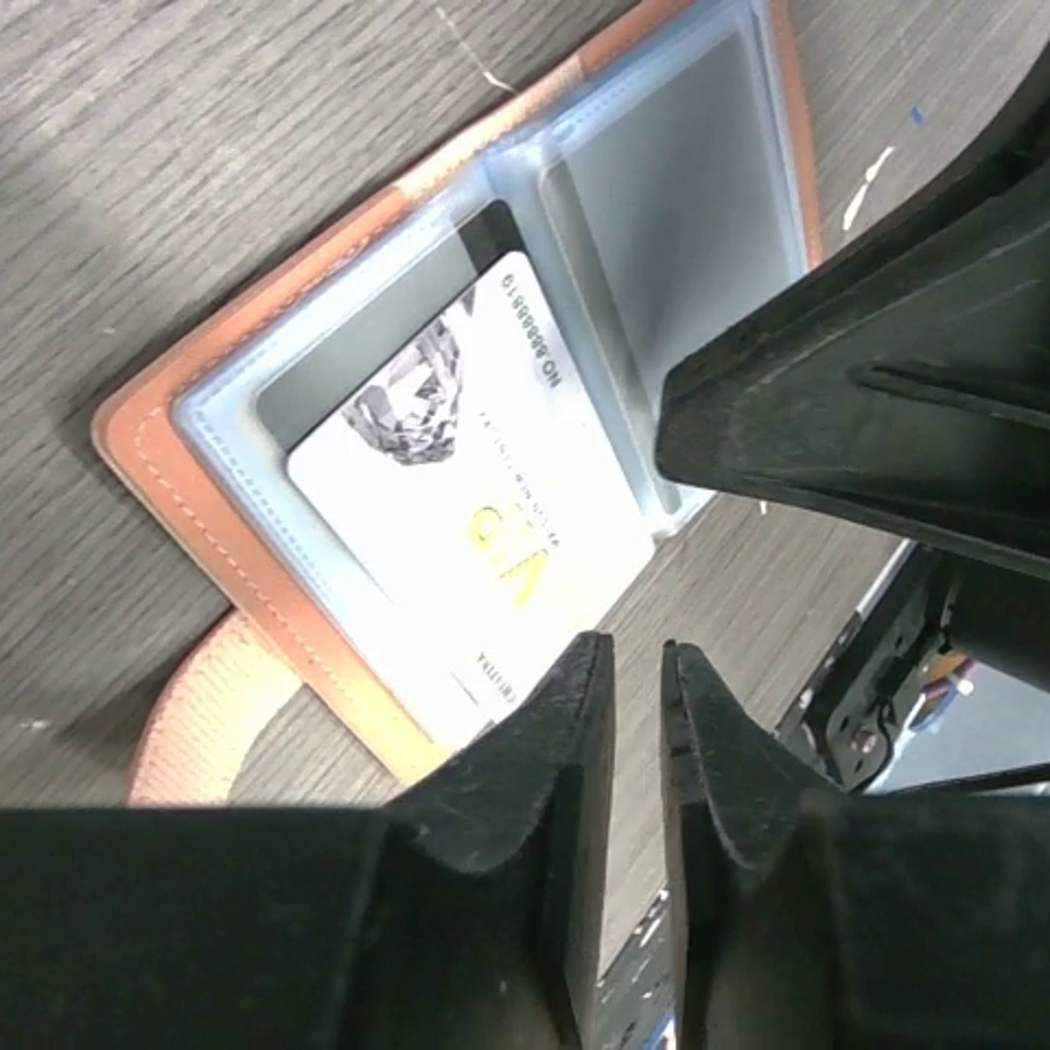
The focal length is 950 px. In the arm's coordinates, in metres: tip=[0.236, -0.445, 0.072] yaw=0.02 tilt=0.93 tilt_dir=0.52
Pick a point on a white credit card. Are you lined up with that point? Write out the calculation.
White credit card: at (458, 471)
Going straight down, the gripper lands at: (456, 558)
Gap right in the picture ≈ 0.001 m
Gap up in the picture ≈ 0.017 m
Picture right, in the arm's axes = (cos(yaw), sin(yaw)) = (cos(0.02), sin(0.02)) = (1.000, 0.020)
Picture up, in the arm's axes = (-sin(yaw), cos(yaw)) = (-0.020, 1.000)
Move = gap right × picture right + gap up × picture up = 0.001 × (1.000, 0.020) + 0.017 × (-0.020, 1.000) = (0.001, 0.017) m
Goal = tip + move = (0.236, -0.445) + (0.001, 0.017) = (0.237, -0.428) m
Length of the move = √(0.001² + 0.017²) = 0.017 m
Lined up (within 0.02 m)? 0.017 < 0.02, so yes
